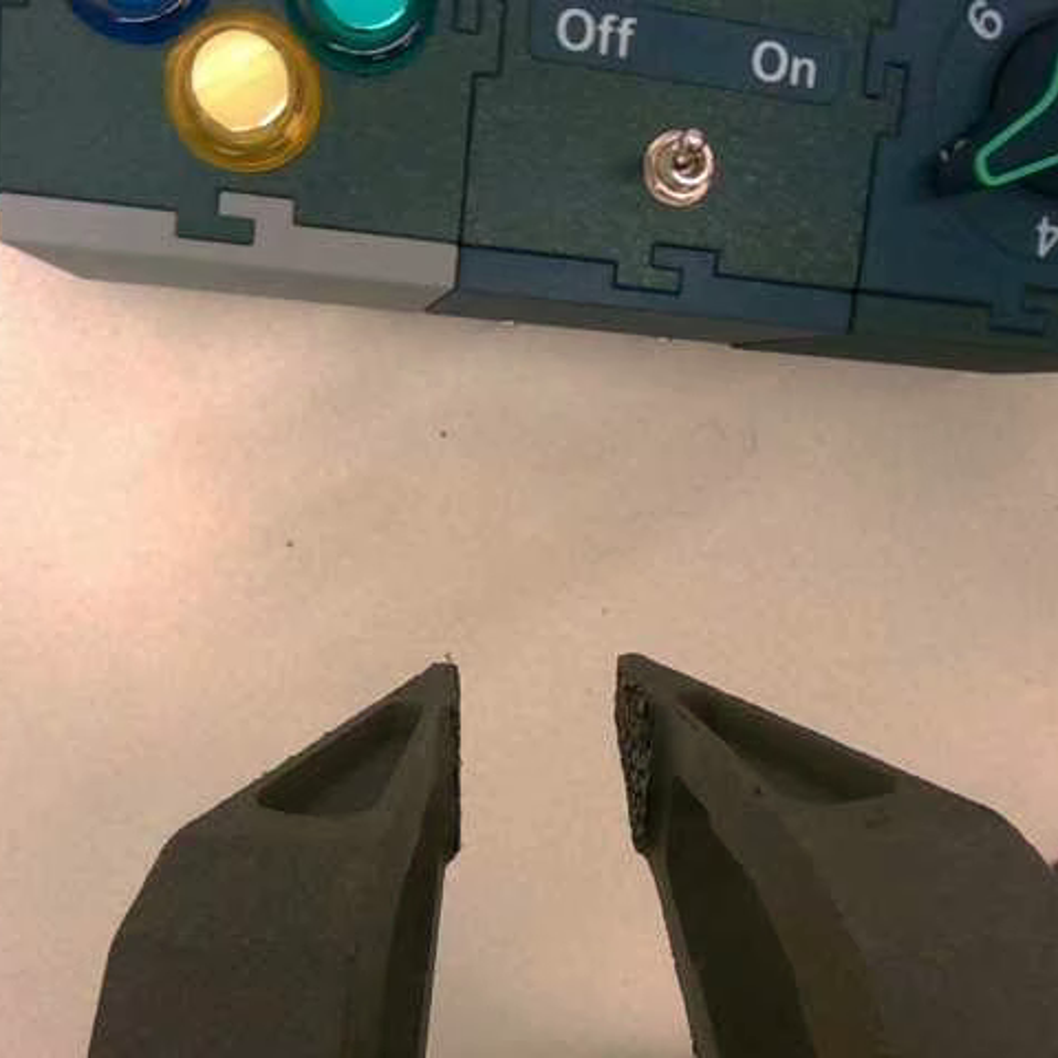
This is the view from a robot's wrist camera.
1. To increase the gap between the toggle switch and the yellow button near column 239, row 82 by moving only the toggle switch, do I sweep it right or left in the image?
right
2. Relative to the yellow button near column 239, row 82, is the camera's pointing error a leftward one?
no
